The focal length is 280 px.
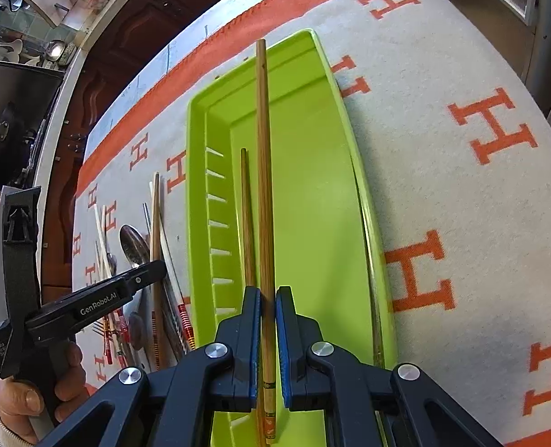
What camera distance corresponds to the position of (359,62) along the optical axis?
183mm

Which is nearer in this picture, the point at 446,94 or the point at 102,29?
the point at 446,94

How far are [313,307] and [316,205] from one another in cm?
6.6

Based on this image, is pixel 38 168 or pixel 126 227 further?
pixel 38 168

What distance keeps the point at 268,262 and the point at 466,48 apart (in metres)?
0.203

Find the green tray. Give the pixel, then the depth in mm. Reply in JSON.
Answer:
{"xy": [311, 198], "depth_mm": 185}

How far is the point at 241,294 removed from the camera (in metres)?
0.197

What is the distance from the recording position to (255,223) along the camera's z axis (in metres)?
0.209

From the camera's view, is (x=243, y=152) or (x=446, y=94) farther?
(x=243, y=152)

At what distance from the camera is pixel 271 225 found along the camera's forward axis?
12.9cm

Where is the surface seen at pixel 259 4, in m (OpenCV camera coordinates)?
(-0.017, -0.273, 0.268)

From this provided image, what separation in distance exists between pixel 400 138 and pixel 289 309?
0.127 metres

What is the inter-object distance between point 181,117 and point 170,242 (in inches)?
5.80

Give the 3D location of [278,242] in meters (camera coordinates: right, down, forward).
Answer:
(0.002, 0.013, 0.193)

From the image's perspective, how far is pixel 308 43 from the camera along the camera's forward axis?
0.546 ft

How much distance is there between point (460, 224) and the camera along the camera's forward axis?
5.18 inches

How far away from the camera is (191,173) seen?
0.192 m

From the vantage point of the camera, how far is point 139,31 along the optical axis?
0.712m
